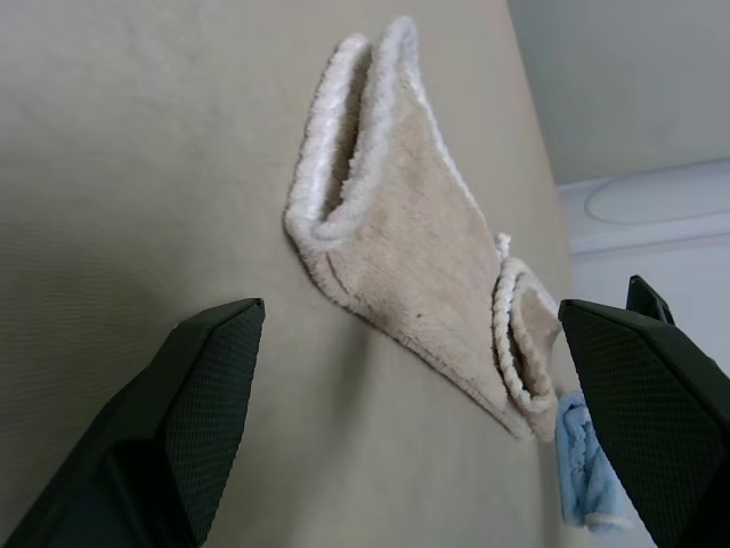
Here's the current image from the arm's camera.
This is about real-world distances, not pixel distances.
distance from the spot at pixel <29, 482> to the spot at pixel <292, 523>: 6.5 centimetres.
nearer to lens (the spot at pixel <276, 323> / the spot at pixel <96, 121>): The spot at pixel <96, 121>.
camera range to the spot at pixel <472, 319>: 22.2 centimetres.
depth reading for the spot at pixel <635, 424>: 7.5 centimetres.
